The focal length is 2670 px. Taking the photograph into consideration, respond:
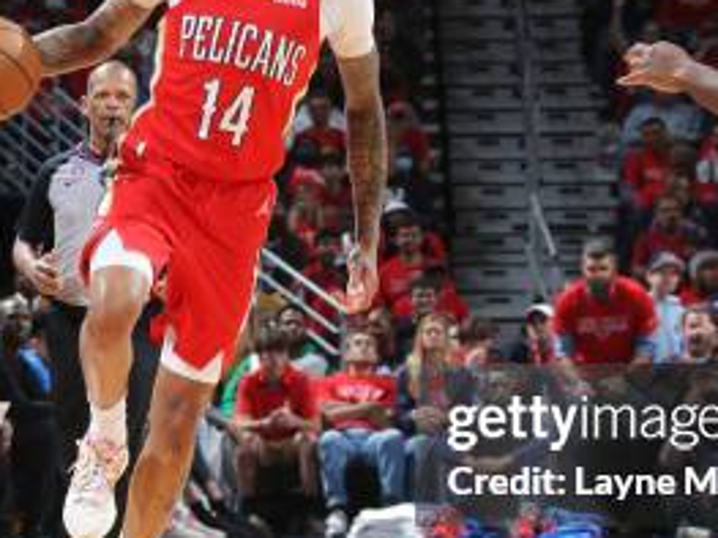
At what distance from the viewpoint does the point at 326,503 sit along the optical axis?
16.4m

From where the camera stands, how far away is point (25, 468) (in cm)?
1443

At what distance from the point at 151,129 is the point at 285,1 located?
0.49 m

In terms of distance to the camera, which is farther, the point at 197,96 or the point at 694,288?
the point at 694,288

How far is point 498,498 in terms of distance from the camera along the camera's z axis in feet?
51.6

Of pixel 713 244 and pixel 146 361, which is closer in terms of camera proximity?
pixel 146 361

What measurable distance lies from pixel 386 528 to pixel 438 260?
12.4 feet

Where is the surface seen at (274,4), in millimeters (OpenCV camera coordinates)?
(-224, -703, 7076)

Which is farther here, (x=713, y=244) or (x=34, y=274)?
(x=713, y=244)

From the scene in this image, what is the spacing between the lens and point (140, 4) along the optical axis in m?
7.14

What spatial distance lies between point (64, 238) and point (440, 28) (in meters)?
15.1

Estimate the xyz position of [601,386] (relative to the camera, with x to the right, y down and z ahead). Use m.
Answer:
(1.40, 0.68, 15.43)

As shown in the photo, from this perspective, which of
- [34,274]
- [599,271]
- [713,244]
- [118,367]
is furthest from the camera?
[713,244]

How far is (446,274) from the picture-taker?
1902 cm

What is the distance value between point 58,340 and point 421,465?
283 inches

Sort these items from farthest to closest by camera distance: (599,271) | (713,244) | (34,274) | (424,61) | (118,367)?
1. (424,61)
2. (713,244)
3. (599,271)
4. (34,274)
5. (118,367)

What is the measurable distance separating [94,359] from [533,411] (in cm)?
896

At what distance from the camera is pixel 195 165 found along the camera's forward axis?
703 cm

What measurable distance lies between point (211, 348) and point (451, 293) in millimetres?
11410

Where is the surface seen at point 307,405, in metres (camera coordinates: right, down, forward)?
(-0.32, 0.83, 16.30)

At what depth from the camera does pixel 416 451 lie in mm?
15948

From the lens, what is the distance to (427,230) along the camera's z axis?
19748 millimetres

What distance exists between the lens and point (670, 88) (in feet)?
18.2
